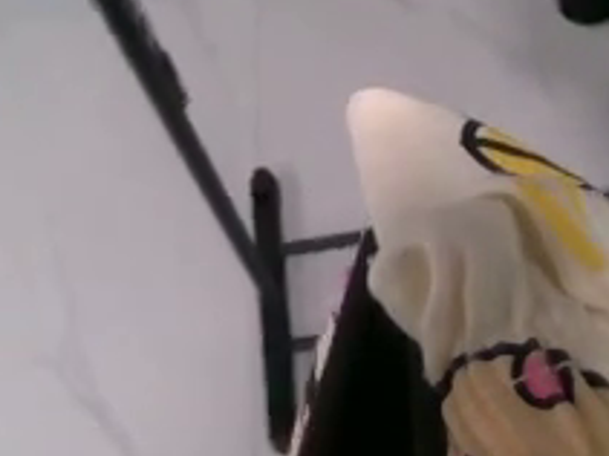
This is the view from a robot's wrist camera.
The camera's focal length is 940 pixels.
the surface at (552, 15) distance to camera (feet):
4.7
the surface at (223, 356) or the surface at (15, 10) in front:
surface at (223, 356)
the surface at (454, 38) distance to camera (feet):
4.7
